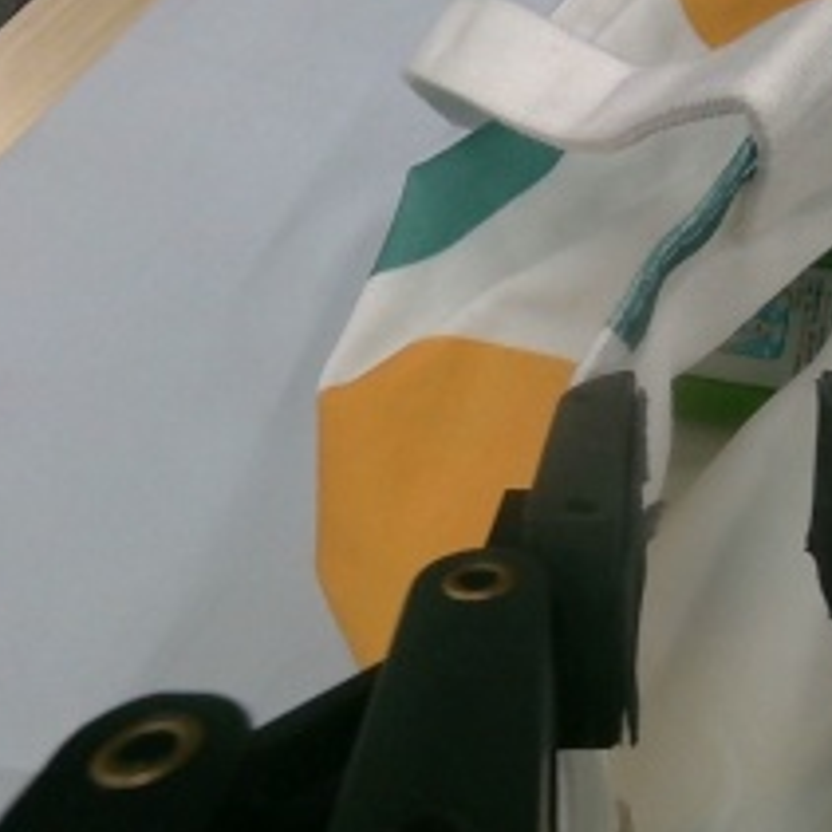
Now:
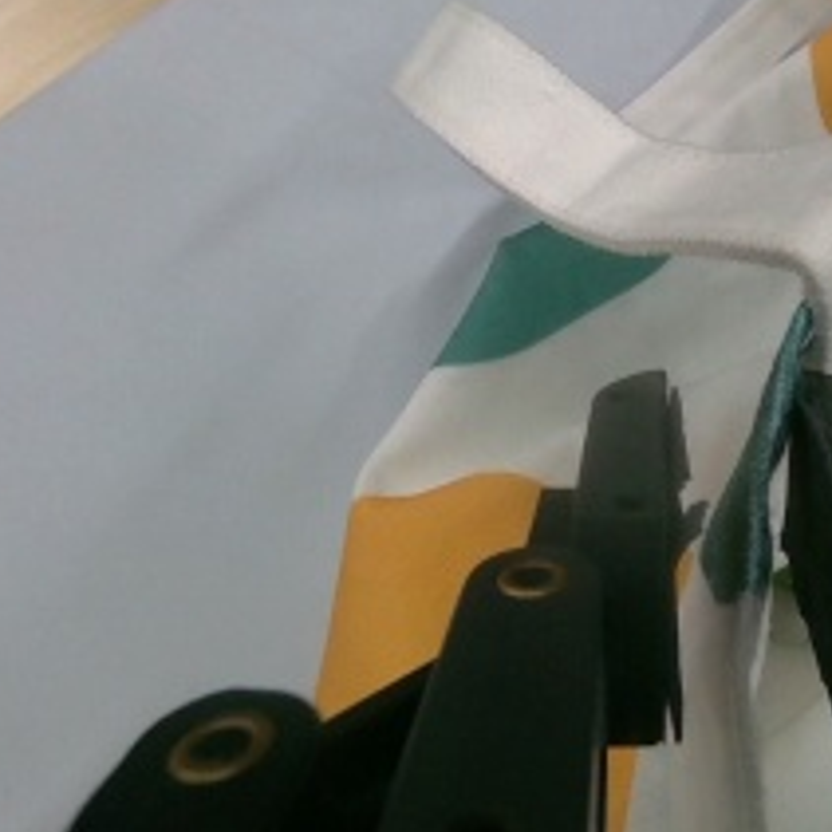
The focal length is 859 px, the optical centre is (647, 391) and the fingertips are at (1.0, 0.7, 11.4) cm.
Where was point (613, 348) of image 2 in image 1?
[519, 238]
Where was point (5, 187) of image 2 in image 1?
[1, 223]
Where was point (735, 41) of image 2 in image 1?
out of view
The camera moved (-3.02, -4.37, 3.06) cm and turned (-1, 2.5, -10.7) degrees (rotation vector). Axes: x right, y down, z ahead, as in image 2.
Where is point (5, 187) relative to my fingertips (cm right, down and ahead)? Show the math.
In image 1: (1, 223)
Lens distortion: small
Without the rotation = (1, 223) rotated by (1, -2.5, 10.7) degrees = (-17, 76)
Shift in y = 76 − 187 = -111 px
Pixels from centre = 76 − 391 = -315 px
Depth = (focal length × move down − pixels from centre × move ahead) / shift = (859 × (-4.37) − (-315) × 3.06) / (-111) = (-3753.83 − (-963.9)) / (-111) = -2789.93 / (-111) = 25.1 cm
Right of the camera ≈ -19.0 cm
Down from the camera ≈ -6.0 cm
Offset = (right, down, depth) − fingertips = (-19.0, -6.0, 25.1) − (1.0, 0.7, 11.4) = (-20.0, -6.7, 13.7) cm
Between the fingers? no
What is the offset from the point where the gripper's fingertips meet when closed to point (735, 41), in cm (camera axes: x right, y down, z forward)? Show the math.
In image 1: out of view, so can't triangulate
Depth by eye ≈ 28.8 cm
Right of the camera = (x − centre x) × depth / focal length = (735 − 647) × 28.8 / 859 = 3.0 cm
Down from the camera = (y − centre y) × depth / focal length = (41 − 391) × 28.8 / 859 = -11.7 cm
Offset = (right, down, depth) − fingertips = (3.0, -11.7, 28.8) − (1.0, 0.7, 11.4) = (2.0, -12.4, 17.4) cm
Between the fingers? no
